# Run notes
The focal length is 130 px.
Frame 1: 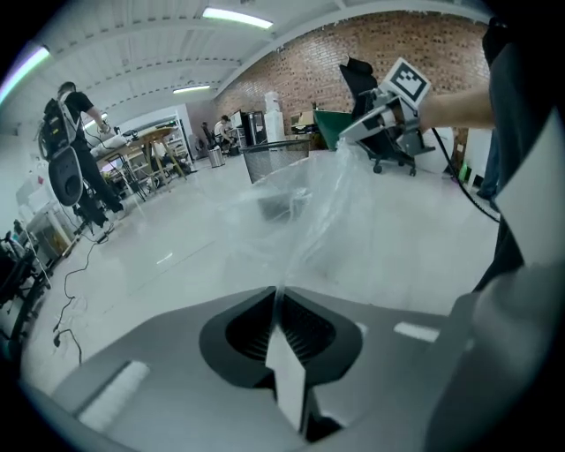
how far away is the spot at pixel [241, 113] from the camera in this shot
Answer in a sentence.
The distance between the lens and the spot at pixel [241, 113] is 2924 mm.

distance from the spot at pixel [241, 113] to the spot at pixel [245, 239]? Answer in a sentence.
Going straight from the spot at pixel [241, 113] to the spot at pixel [245, 239] covers 4030 mm.

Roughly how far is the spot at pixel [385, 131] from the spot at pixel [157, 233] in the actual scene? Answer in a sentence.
In the real scene, the spot at pixel [385, 131] and the spot at pixel [157, 233] are separated by 957 mm, point to point.

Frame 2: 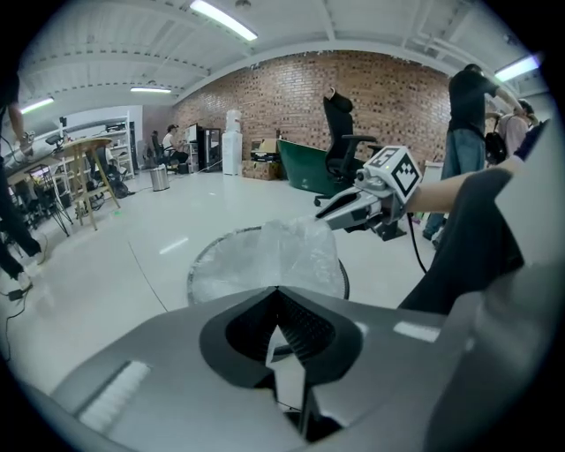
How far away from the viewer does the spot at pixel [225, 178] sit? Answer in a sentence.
The spot at pixel [225, 178] has a depth from the camera of 2154 mm.

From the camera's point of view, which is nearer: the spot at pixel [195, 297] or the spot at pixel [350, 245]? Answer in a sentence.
Between the spot at pixel [195, 297] and the spot at pixel [350, 245], the lens is nearest to the spot at pixel [195, 297].

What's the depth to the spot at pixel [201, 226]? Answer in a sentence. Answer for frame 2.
As far as I can tell, the spot at pixel [201, 226] is 760 mm from the camera.

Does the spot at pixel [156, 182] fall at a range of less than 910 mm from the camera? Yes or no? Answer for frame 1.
No.

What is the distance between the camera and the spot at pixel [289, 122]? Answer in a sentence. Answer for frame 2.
The scene depth at the spot at pixel [289, 122] is 1999 mm.

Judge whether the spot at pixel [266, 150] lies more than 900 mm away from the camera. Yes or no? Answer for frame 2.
Yes.

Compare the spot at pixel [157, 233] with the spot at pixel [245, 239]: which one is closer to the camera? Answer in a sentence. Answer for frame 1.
Checking the spot at pixel [157, 233] against the spot at pixel [245, 239], the one with less depth is the spot at pixel [245, 239].

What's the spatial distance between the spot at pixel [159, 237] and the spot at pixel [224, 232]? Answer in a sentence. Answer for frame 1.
The distance separating the spot at pixel [159, 237] and the spot at pixel [224, 232] is roughly 391 mm.

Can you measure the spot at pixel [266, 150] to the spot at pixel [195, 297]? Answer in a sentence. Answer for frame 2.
The 3D distance between the spot at pixel [266, 150] and the spot at pixel [195, 297] comes to 2278 mm.

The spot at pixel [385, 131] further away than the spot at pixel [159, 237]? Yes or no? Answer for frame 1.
No.

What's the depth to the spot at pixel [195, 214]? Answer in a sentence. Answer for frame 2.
The spot at pixel [195, 214] lies at roughly 888 mm from the camera.

